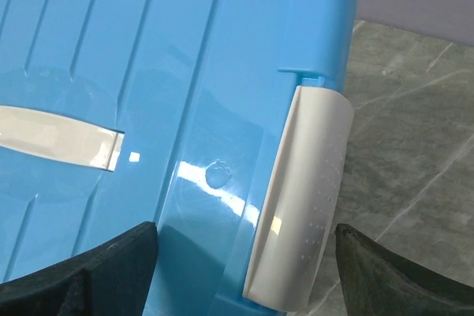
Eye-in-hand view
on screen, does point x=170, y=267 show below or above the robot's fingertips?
below
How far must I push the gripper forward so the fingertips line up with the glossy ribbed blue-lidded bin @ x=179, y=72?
~6 centimeters
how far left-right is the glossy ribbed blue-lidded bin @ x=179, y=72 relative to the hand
left 3 centimeters
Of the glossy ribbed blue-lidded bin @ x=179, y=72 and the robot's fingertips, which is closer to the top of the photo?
the glossy ribbed blue-lidded bin @ x=179, y=72
